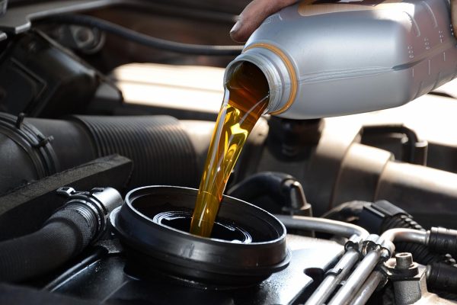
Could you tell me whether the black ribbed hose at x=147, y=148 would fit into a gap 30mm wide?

No

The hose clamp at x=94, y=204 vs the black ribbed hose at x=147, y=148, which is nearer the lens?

The closer one is the hose clamp.

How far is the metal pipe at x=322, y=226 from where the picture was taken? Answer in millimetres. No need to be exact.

The metal pipe at x=322, y=226 sits about 862mm away.

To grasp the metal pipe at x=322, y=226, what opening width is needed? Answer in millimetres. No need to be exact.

10mm wide.

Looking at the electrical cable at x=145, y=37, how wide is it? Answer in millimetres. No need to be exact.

That'd be about 11mm.

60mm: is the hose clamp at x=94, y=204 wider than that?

No

